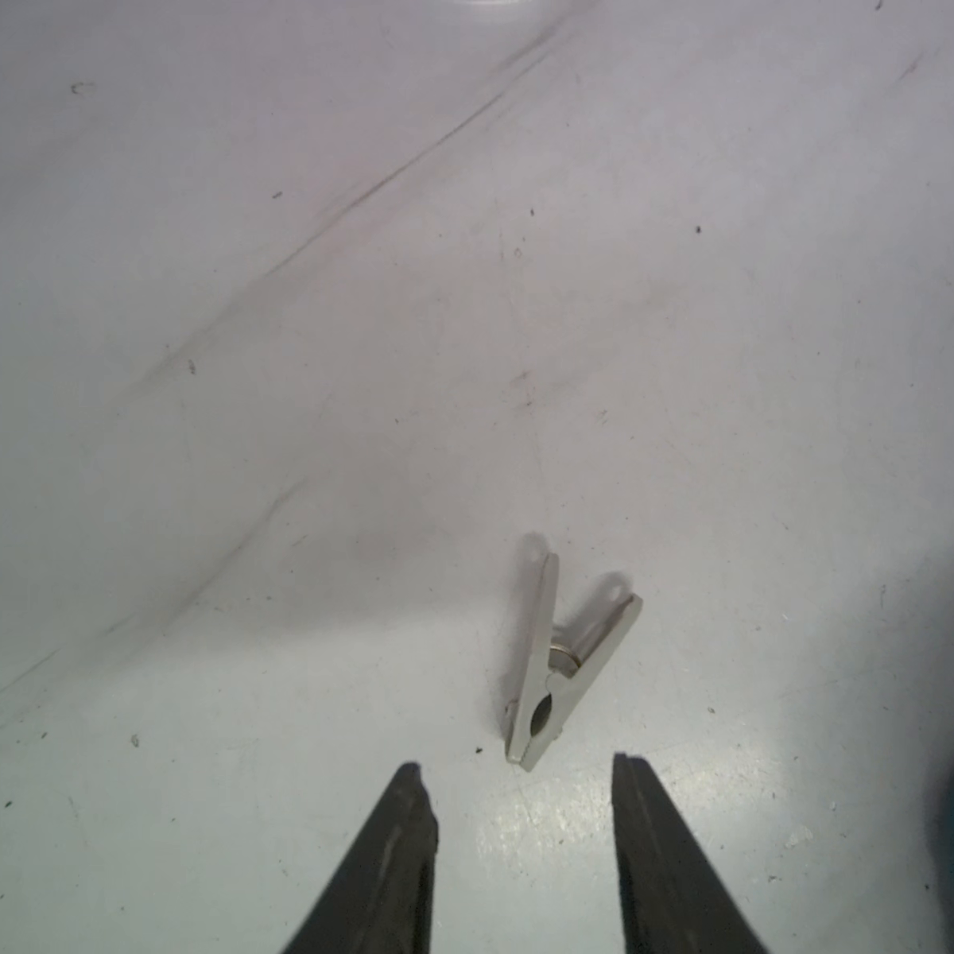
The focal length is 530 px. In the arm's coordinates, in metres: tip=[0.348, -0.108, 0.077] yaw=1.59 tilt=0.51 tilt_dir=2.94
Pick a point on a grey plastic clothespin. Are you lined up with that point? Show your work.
Grey plastic clothespin: at (557, 684)
Spot straight below the gripper: (478, 666)
Error right in the image ≈ 0.022 m
Error up in the image ≈ -0.004 m
Image right, in the arm's axes = (cos(yaw), sin(yaw)) = (cos(1.59), sin(1.59)) = (-0.019, 1.000)
Image up, in the arm's axes = (-sin(yaw), cos(yaw)) = (-1.000, -0.019)
Move = error right × image right + error up × image up = 0.022 × (-0.019, 1.000) + (-0.004) × (-1.000, -0.019) = (0.004, 0.022) m
Target = tip + move = (0.348, -0.108) + (0.004, 0.022) = (0.352, -0.086) m
Distance to move = √(0.004² + 0.022²) = 0.022 m
Lined up (within 0.02 m)? 0.022 ≥ 0.02, so no
